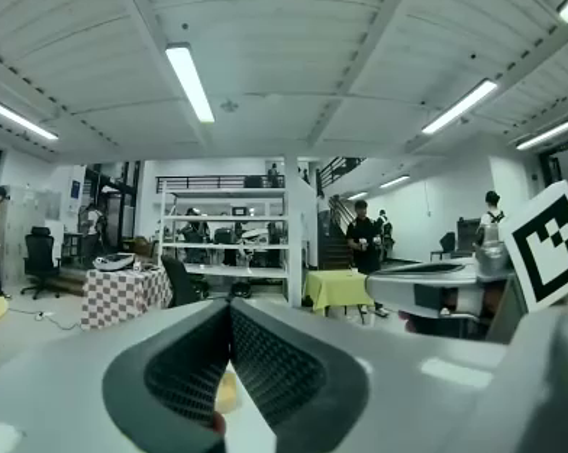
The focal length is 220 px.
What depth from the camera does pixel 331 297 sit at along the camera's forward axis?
2.713 meters

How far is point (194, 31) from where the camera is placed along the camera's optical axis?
138.3cm

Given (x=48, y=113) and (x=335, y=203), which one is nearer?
(x=48, y=113)

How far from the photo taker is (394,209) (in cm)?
635.0

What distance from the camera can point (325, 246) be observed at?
6402 mm

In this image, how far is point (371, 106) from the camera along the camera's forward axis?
115.21 inches

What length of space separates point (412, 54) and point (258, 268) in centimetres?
398.0

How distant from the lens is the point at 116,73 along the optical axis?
1617 millimetres

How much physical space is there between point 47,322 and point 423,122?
6.308 m

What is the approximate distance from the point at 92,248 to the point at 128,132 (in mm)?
3315

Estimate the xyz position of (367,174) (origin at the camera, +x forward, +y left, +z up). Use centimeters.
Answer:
(586.5, -229.8, 136.4)

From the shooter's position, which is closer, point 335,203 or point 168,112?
point 168,112

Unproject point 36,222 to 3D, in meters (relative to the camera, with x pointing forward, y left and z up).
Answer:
(2.692, 4.895, -0.103)

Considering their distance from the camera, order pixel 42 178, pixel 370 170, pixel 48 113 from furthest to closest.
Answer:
pixel 370 170 → pixel 42 178 → pixel 48 113

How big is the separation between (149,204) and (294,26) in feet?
16.570

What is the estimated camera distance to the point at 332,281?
2723 millimetres

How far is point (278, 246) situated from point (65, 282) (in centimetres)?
392.5

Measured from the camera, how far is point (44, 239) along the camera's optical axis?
2.354m

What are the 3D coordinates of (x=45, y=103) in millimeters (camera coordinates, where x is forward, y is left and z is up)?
(1545, 3151, 1618)

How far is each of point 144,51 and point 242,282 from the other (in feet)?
11.947

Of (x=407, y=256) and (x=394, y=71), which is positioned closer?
(x=394, y=71)

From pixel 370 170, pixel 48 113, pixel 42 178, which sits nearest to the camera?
pixel 48 113

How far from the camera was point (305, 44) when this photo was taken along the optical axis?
5.745 ft
